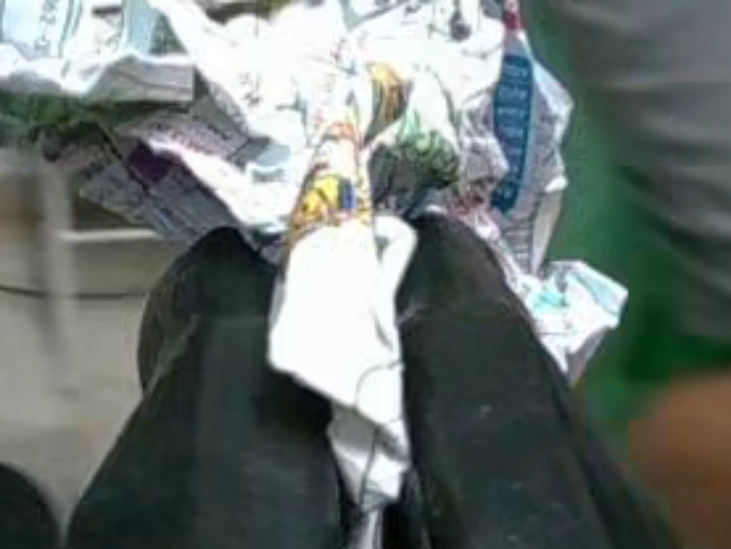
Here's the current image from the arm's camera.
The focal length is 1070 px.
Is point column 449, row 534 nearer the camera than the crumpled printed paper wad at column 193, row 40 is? Yes.
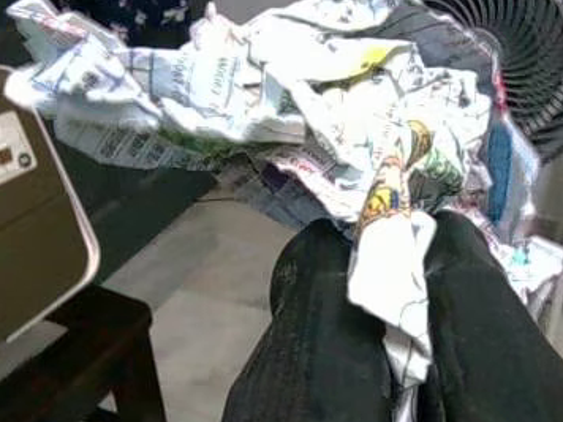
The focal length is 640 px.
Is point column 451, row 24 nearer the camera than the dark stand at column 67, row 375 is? Yes.
